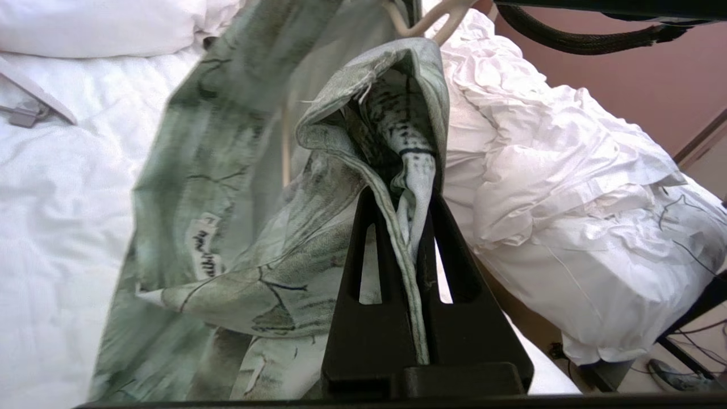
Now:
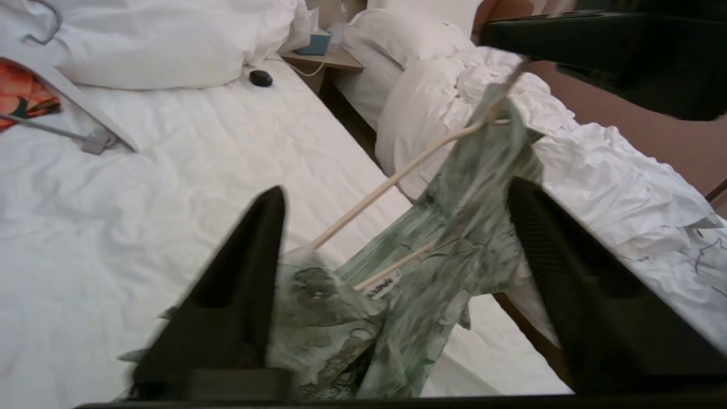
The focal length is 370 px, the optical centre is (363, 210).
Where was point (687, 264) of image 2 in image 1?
[651, 221]
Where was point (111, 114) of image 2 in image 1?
[43, 84]
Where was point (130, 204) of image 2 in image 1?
[66, 178]
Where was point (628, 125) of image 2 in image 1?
[600, 88]
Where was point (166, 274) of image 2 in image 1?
[106, 249]
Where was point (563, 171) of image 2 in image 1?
[531, 133]
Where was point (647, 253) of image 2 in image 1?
[612, 211]
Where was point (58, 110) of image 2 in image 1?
out of view
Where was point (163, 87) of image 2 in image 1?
[105, 56]
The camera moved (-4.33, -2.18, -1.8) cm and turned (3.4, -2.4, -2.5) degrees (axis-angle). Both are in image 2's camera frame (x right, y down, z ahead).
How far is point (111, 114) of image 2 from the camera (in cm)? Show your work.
Match in image 1: (43, 84)
Lens distortion: small
With the camera's turn undone = (43, 84) rotated by (-3.4, 2.4, 2.5) degrees = (80, 99)
Shift in x = 80 - 111 = -31 px
Pixels from centre = 80 - 363 = -283 px
Depth = (focal length * move right - pixels from centre * move ahead) / shift = (370 * (-4.33) - (-283) * (-1.8)) / (-31) = (-1602.1 - 509.4) / (-31) = -2111.5 / (-31) = 68.1 cm
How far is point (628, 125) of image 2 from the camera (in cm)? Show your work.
Match in image 1: (600, 88)
Lens distortion: small
With the camera's turn undone = (600, 88) rotated by (-3.4, 2.4, 2.5) degrees = (623, 120)
Shift in x = 623 - 628 = -5 px, too small to triangulate
Estimated depth ~ 211.5 cm
